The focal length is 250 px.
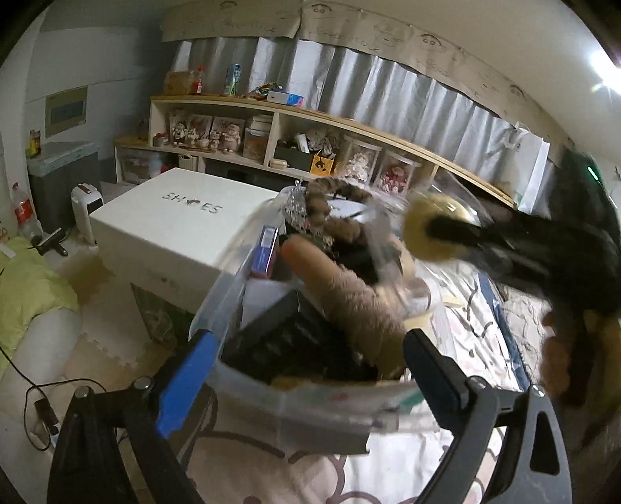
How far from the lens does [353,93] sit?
101.6 cm

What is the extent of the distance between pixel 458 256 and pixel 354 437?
0.566 ft

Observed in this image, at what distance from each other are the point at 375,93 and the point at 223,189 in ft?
3.261

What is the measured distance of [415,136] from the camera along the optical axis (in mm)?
1096

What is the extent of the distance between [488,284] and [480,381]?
92.9 centimetres

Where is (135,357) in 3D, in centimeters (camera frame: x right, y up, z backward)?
(-44.4, -26.1, -45.7)

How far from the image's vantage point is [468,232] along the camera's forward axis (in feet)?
0.450

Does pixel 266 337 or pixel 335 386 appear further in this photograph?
pixel 266 337

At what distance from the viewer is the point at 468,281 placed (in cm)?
70.7

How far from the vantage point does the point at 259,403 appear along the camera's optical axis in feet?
0.479

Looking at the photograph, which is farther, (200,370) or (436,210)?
(436,210)

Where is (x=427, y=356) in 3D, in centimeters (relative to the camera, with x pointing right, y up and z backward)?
(4.8, -4.2, -8.5)

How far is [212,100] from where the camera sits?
2.823ft

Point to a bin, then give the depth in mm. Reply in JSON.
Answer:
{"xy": [246, 393], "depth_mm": 149}

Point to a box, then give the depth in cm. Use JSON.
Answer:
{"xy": [171, 226], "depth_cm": 31.5}

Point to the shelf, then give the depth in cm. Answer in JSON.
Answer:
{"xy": [278, 123], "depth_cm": 91.9}

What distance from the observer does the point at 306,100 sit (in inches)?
42.97

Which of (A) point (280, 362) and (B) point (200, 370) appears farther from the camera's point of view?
(A) point (280, 362)

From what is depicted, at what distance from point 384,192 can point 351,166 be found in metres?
0.190

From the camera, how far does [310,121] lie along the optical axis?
1001mm
